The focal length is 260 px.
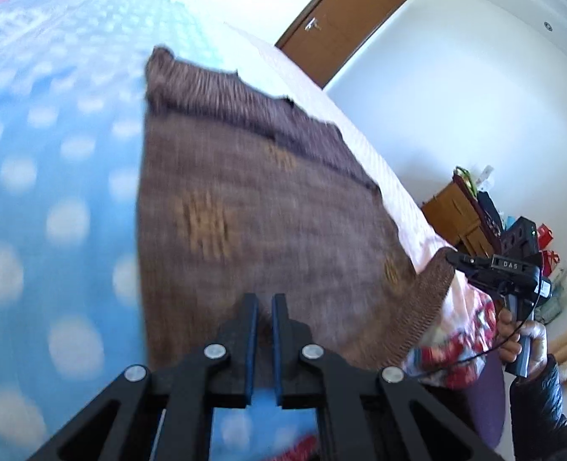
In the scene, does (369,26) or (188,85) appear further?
(369,26)

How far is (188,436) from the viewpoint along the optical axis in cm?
4.1

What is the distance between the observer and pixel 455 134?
1759 mm

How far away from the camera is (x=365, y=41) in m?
2.27

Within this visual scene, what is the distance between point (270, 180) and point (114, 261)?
7.01 inches

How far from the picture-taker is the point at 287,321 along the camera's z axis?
9.6 centimetres

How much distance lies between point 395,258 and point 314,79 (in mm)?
2840

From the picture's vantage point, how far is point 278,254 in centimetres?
21.5

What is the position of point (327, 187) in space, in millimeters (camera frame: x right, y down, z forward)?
(61, -60, 350)

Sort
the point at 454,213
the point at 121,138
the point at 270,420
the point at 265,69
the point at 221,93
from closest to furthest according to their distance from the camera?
1. the point at 270,420
2. the point at 121,138
3. the point at 221,93
4. the point at 265,69
5. the point at 454,213

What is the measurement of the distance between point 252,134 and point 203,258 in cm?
19.7

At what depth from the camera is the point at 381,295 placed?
11.97 inches

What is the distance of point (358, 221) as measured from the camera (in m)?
0.35

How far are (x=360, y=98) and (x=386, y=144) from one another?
655 millimetres

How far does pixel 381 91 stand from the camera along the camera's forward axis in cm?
227.8

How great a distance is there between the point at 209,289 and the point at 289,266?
7.9 centimetres

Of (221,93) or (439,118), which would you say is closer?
(221,93)

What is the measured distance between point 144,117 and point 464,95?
8.319 feet

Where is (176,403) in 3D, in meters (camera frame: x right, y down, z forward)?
(-0.026, 0.044, 0.050)

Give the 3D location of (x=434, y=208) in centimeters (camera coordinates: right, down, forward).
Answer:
(94.6, -14.0, 140.1)

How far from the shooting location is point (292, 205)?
264mm

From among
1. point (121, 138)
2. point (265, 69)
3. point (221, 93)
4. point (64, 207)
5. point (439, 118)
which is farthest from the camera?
point (439, 118)

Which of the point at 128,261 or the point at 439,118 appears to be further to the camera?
the point at 439,118
